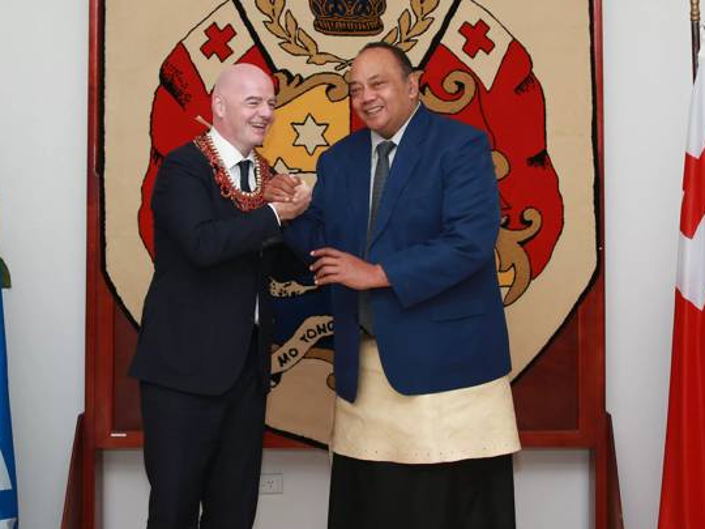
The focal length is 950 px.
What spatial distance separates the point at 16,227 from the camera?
3.26 m

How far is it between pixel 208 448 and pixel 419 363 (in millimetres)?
547

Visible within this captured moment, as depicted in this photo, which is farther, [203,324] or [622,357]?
[622,357]

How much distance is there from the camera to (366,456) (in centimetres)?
236

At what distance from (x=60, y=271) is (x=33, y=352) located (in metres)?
0.30

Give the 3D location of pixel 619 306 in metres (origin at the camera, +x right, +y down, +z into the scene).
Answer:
(0.93, 0.15, 3.33)

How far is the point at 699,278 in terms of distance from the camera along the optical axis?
2820 millimetres

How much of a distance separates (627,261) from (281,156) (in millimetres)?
1259

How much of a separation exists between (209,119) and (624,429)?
1814 millimetres

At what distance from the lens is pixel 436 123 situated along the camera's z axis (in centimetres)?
240

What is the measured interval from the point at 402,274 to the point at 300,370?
1.10 m

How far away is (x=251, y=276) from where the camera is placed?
2353 mm

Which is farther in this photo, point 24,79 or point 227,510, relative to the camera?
point 24,79

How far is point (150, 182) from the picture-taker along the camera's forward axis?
3.17 m

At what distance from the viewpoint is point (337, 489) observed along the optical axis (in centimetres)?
250

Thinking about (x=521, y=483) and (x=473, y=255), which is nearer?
(x=473, y=255)

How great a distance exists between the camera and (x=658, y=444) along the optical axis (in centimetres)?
337

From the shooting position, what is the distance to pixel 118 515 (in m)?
3.29

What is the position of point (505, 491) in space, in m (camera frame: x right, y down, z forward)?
(0.39, 0.58, 2.41)

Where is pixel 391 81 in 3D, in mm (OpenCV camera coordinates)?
(96, -456, 2363)

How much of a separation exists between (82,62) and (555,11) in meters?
1.62
